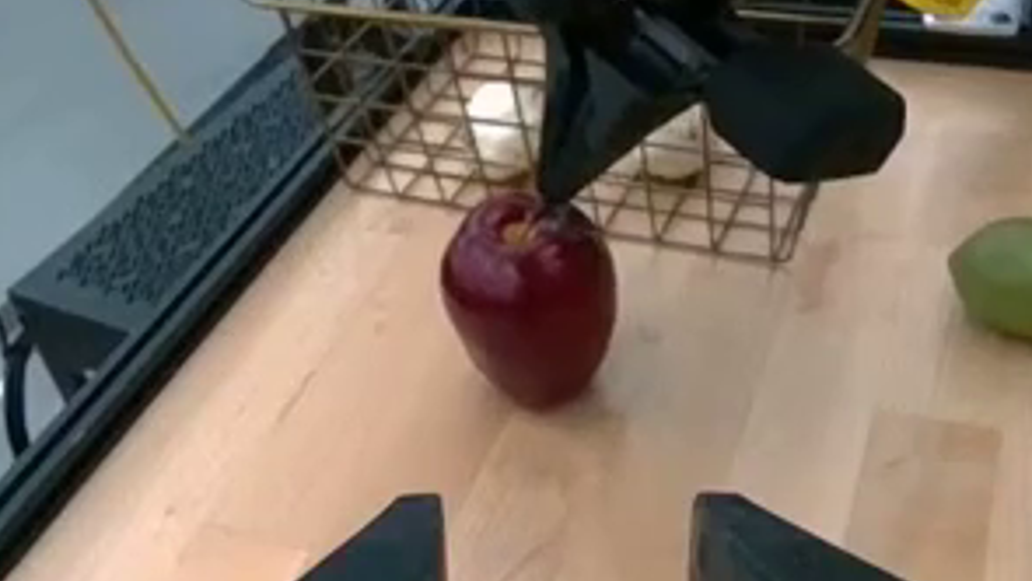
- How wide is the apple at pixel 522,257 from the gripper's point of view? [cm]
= 8.0
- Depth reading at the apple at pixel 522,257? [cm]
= 44.5
